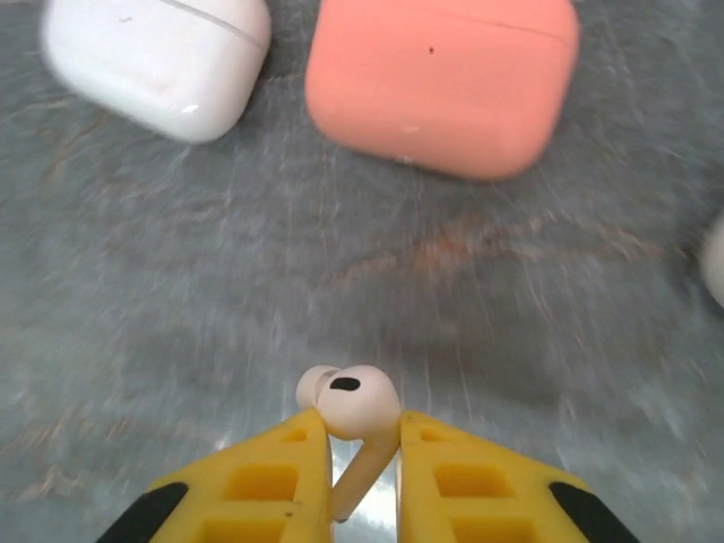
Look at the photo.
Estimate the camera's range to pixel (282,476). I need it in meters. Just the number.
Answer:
0.071
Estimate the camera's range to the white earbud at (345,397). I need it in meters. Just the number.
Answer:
0.082
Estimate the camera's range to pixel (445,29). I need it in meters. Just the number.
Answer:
0.094
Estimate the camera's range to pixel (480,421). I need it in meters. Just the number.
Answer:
0.119
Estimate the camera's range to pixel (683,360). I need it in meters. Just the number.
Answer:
0.108
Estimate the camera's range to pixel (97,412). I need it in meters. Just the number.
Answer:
0.144
